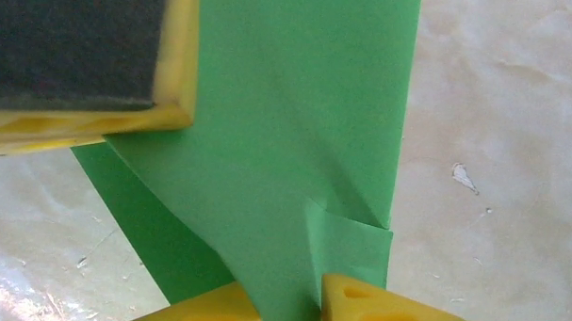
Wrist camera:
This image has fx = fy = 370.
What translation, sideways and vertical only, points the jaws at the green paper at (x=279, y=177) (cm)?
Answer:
0.5 centimeters to the left, then 2.1 centimeters up
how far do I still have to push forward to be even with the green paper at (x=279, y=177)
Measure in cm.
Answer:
2.1 centimeters
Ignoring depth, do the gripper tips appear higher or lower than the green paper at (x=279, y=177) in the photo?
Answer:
lower
